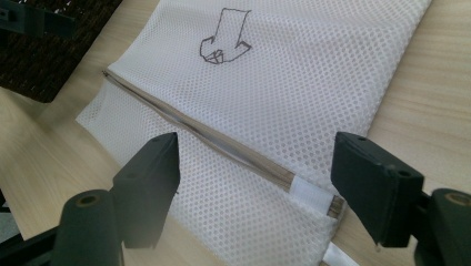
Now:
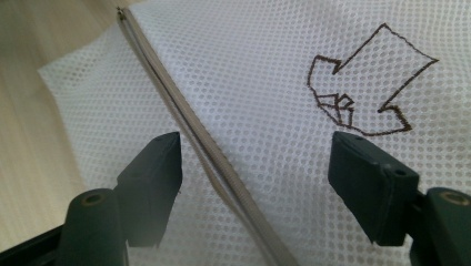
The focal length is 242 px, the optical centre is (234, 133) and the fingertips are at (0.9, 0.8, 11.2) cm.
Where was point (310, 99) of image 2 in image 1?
[201, 60]
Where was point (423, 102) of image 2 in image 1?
[251, 32]
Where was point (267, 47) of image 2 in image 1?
[178, 49]
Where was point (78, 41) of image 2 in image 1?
[89, 99]
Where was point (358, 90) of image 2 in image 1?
[223, 44]
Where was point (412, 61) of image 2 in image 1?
[240, 17]
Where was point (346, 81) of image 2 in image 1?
[217, 43]
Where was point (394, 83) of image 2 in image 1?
[237, 31]
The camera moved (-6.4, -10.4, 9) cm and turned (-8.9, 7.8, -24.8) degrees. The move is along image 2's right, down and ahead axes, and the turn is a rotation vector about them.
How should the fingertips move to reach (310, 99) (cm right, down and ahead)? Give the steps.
Same point in image 1: (201, 60)
Lens distortion: small
With the camera's turn undone = (201, 60) rotated by (8.9, -7.8, 24.8) degrees = (210, 0)
Shift in x = 210 - 310 = -100 px
Pixels from centre = 210 - 234 = -24 px
Depth = (focal length · move right - pixels from centre · move ahead) / shift = (242 · (-6.4) - (-24) · 9) / (-100) = (-1548.8 - (-216)) / (-100) = -1332.8 / (-100) = 13.3 cm
Right of the camera = (x - centre x) · depth / focal length = (310 - 234) · 13.3 / 242 = 4.2 cm
Down from the camera = (y - centre y) · depth / focal length = (99 - 133) · 13.3 / 242 = -1.9 cm
From the fingertips = (right, down, depth) - fingertips = (4.2, -1.9, 13.3) - (0.9, 0.8, 11.2) = (3.3, -2.7, 2.1) cm
Is that point where the fingertips would close? no
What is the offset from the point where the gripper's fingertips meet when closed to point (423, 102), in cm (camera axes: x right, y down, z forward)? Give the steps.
Same point in image 1: (251, 32)
Lens distortion: small
With the camera's turn undone = (251, 32) rotated by (8.9, -7.8, 24.8) degrees = (271, -2)
Shift in x = 271 - 423 = -152 px
Pixels from centre = 271 - 234 = 37 px
Depth = (focal length · move right - pixels from centre · move ahead) / shift = (242 · (-6.4) - 37 · 9) / (-152) = (-1548.8 - 333) / (-152) = -1881.8 / (-152) = 12.4 cm
Right of the camera = (x - centre x) · depth / focal length = (423 - 234) · 12.4 / 242 = 9.7 cm
Down from the camera = (y - centre y) · depth / focal length = (102 - 133) · 12.4 / 242 = -1.6 cm
From the fingertips = (right, down, depth) - fingertips = (9.7, -1.6, 12.4) - (0.9, 0.8, 11.2) = (8.8, -2.4, 1.2) cm
Is that point where the fingertips would close? no
